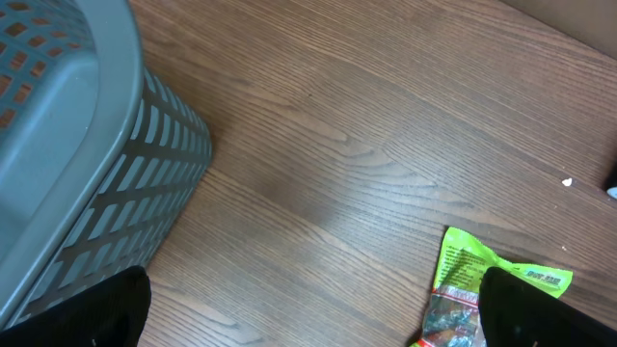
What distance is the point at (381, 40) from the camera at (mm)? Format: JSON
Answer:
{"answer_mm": 412}
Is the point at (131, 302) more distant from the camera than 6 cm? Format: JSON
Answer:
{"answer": true}
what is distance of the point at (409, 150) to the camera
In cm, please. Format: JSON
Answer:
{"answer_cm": 40.8}
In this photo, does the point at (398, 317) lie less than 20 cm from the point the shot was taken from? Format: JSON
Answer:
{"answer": false}
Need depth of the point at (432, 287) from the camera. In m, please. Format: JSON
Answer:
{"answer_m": 0.403}
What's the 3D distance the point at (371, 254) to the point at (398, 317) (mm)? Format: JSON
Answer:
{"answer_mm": 88}
